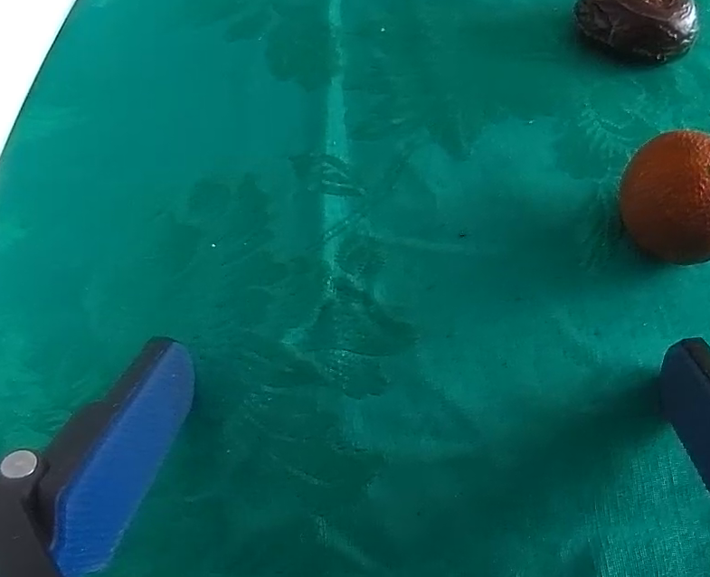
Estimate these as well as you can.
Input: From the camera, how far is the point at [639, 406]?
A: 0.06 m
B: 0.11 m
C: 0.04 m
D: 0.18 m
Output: B
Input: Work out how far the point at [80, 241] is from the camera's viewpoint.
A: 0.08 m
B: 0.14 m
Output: B
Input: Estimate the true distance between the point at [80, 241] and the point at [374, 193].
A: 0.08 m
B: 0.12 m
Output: A
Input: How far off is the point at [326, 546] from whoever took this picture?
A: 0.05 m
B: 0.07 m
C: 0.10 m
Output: C
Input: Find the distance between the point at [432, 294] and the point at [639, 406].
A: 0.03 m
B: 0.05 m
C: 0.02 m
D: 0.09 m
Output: B
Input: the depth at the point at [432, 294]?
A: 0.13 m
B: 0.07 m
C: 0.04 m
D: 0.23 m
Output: A
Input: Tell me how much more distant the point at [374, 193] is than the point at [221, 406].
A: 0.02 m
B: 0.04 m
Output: A
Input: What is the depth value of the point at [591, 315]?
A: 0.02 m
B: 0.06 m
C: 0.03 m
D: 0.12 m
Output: D
